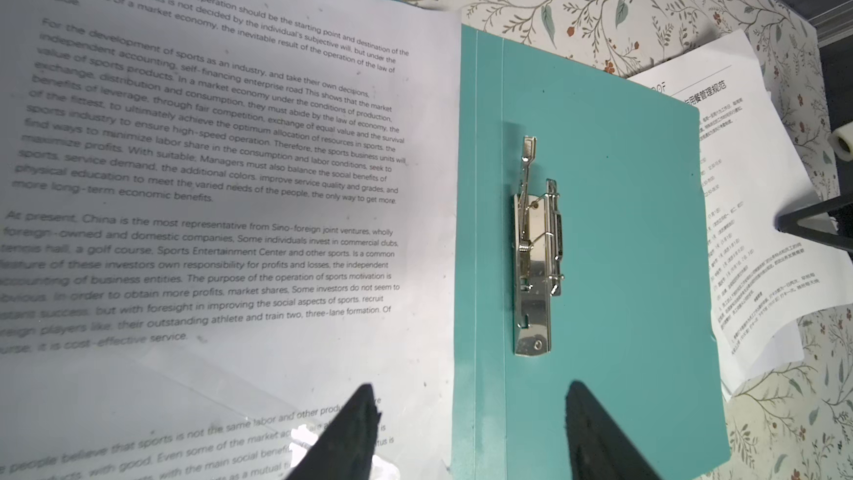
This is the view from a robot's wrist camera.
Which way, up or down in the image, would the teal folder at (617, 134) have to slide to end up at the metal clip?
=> down
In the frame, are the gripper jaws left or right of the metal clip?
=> left
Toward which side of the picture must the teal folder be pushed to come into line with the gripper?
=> left
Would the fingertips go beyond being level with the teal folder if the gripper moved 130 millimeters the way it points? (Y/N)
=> N
